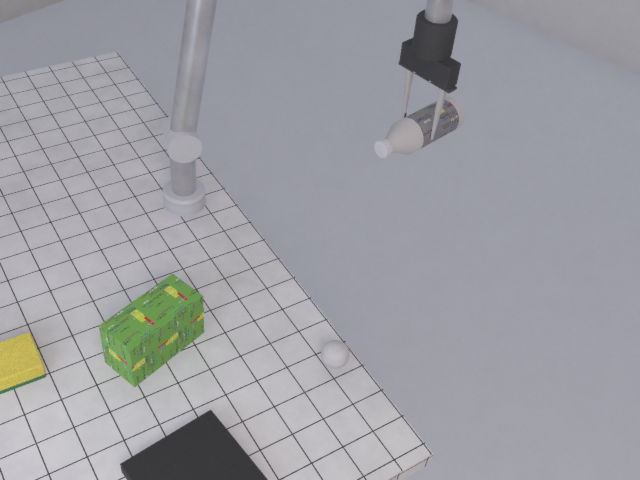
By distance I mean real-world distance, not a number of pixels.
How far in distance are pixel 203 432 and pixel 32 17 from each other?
9.654 feet

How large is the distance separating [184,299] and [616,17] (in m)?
3.035

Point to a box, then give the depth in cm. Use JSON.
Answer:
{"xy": [152, 329], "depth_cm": 99.2}

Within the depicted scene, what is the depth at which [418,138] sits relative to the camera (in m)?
1.295

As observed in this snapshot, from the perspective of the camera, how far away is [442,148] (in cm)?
295.6

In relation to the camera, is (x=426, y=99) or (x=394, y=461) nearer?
(x=394, y=461)

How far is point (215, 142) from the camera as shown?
112.42 inches

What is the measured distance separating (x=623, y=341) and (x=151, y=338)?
1.765 m

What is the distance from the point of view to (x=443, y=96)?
1.248 meters

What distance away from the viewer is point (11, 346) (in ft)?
3.335

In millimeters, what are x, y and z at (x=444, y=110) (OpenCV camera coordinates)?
(217, -226, 1335)

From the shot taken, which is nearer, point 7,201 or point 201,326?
point 201,326

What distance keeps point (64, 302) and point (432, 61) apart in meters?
0.669

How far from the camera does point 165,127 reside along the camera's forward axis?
3.900 feet

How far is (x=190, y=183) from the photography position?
1239 millimetres

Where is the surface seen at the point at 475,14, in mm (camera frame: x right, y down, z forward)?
(768, -1114, 3785)

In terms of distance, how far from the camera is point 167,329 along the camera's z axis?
3.320 ft

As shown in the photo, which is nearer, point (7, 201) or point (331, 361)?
point (331, 361)
